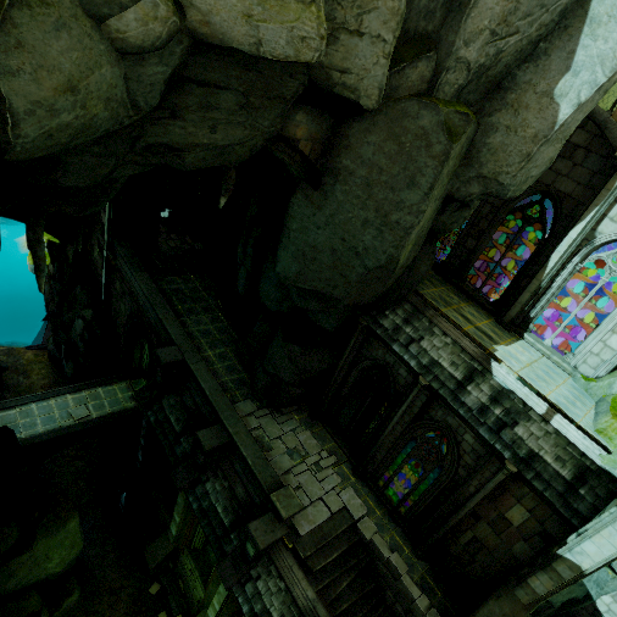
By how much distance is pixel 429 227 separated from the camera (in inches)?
501

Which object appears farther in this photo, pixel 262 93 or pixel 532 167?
pixel 532 167

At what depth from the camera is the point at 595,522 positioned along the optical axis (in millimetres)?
9252

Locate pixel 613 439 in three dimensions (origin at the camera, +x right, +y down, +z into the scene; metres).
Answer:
(8.60, 3.69, 10.45)

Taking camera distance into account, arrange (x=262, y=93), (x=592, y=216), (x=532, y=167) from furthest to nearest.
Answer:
1. (x=592, y=216)
2. (x=532, y=167)
3. (x=262, y=93)

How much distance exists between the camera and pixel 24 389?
28.0 m

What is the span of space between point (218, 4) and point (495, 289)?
2972 cm

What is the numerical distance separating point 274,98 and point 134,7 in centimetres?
329

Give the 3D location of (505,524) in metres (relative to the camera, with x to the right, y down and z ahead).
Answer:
(6.13, 6.72, 11.63)

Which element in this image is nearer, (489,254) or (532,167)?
(532,167)

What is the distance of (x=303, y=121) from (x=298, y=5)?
300cm

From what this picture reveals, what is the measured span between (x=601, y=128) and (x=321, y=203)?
9013mm

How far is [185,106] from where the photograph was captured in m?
7.35

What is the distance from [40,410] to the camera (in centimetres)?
2152

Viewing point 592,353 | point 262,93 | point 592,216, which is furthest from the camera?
point 592,353

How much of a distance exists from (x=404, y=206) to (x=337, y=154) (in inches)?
86.3

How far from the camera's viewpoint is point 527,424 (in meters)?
11.4

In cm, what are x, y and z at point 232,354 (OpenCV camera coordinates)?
(-371, 229, 1943)

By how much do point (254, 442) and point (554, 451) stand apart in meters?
10.1

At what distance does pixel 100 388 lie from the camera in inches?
934

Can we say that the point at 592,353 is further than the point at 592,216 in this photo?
Yes

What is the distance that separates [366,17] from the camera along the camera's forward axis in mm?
7755

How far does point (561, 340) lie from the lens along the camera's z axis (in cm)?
2740
